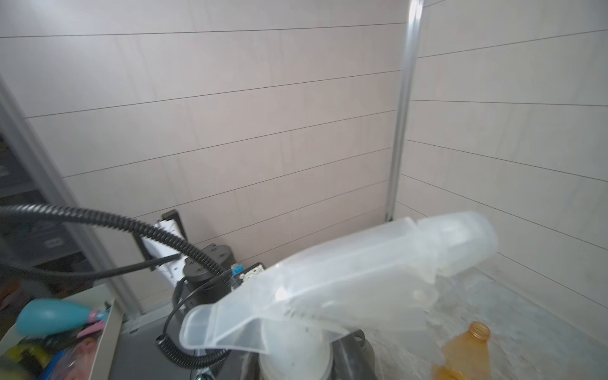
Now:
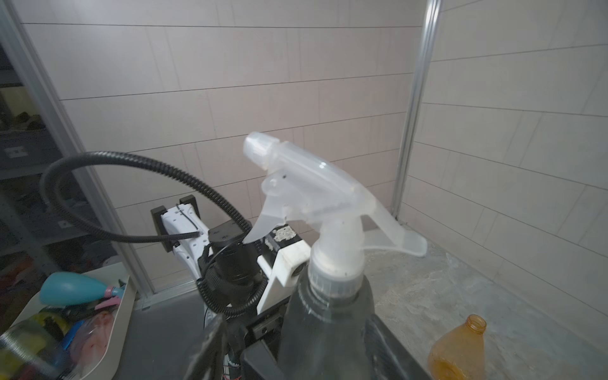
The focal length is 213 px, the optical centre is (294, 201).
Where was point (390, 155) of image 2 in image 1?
[382, 154]
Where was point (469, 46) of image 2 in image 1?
[455, 41]
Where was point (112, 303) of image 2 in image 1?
[96, 329]
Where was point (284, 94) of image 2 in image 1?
[268, 98]
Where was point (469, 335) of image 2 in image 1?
[473, 343]
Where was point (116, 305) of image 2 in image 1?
[100, 331]
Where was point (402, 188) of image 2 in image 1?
[396, 188]
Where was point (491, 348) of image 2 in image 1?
[496, 351]
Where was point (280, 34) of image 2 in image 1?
[260, 37]
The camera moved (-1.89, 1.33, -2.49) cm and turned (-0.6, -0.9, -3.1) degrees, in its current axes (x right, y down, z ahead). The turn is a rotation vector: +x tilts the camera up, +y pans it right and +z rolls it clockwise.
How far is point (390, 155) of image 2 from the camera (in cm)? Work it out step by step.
In image 1: (382, 154)
Lens distortion: small
Without the rotation = (382, 154) rotated by (0.6, 0.9, 3.1) degrees = (389, 156)
Disparity in x = 389 - 390 = -1 px, too small to triangulate
Depth by eye ≈ 85.3 cm
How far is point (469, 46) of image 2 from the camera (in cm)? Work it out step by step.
In image 1: (455, 41)
Lens distortion: small, but non-square pixels can throw off triangulation
Depth by eye ≈ 60.0 cm
